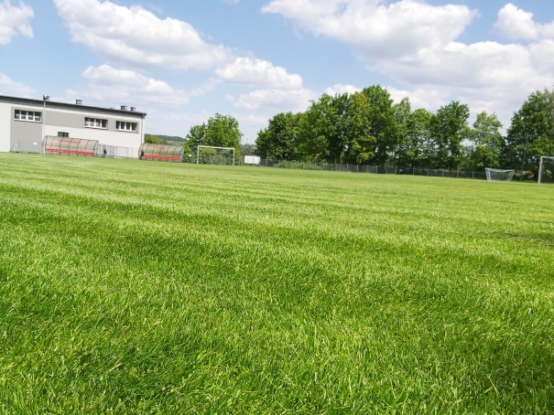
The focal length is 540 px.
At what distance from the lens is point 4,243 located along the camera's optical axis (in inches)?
148

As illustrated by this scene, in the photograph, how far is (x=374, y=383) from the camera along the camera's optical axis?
1.83 meters

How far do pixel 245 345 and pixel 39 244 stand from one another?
7.94 ft

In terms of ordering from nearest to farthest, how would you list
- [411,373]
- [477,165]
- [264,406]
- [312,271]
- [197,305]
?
1. [264,406]
2. [411,373]
3. [197,305]
4. [312,271]
5. [477,165]

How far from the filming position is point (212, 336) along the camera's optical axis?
2.16 metres

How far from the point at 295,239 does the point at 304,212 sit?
2.73 m

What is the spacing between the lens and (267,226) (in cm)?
574

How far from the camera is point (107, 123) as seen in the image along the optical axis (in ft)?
218

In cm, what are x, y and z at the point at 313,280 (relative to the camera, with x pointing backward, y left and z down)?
(-333, -23, 45)

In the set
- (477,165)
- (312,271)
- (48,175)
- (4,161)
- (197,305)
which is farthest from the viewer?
(477,165)

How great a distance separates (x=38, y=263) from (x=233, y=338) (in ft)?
5.44

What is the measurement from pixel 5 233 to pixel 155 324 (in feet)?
8.53

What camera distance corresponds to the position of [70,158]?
121 ft

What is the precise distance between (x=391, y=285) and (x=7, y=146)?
63095 millimetres

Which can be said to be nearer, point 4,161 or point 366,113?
point 4,161

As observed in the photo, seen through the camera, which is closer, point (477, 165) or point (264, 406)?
point (264, 406)

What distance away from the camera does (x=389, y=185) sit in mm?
22712

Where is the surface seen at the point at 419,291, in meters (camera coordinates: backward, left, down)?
(-3.21, -0.85, 0.50)

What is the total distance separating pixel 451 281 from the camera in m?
3.55

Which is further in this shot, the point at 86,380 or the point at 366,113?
the point at 366,113

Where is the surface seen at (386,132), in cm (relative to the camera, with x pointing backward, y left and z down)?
(-7703, -1538, -1054)

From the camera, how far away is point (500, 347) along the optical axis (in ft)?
7.62

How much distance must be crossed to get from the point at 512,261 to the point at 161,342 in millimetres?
3429
